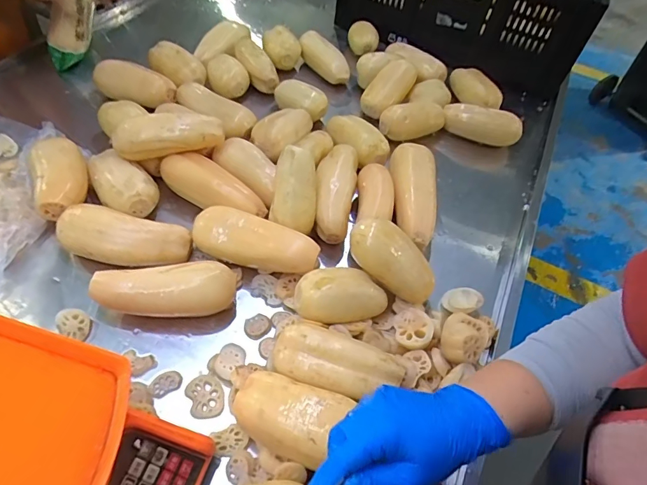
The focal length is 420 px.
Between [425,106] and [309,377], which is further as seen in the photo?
[425,106]

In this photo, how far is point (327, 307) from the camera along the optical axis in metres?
0.556

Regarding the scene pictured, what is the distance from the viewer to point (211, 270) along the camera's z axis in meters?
0.570

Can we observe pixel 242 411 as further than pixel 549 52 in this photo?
No

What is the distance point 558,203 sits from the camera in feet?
6.585

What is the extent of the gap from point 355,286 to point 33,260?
0.490 metres

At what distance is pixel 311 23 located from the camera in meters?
1.198

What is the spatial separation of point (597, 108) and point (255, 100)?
2.165 meters

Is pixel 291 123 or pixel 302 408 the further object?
pixel 291 123

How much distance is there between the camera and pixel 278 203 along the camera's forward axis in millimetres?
642

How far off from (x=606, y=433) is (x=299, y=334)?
0.331m

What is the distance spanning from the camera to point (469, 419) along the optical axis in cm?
34.3

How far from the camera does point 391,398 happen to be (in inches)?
14.22

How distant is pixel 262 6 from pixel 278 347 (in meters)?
1.054

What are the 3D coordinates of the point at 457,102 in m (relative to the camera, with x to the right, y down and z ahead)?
(0.280, -0.292, 0.885)

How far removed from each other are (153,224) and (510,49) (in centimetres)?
94.7

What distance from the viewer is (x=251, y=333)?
23.35 inches

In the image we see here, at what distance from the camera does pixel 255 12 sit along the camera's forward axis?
1219mm

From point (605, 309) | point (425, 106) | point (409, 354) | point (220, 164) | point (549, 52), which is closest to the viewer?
point (605, 309)

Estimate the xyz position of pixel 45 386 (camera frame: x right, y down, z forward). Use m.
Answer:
(-0.269, 0.140, 0.410)

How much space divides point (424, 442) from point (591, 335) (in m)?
0.184

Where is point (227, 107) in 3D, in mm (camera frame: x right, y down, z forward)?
(-179, -251, 790)

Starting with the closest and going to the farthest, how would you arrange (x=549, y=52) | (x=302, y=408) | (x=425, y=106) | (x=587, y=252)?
(x=302, y=408), (x=425, y=106), (x=549, y=52), (x=587, y=252)
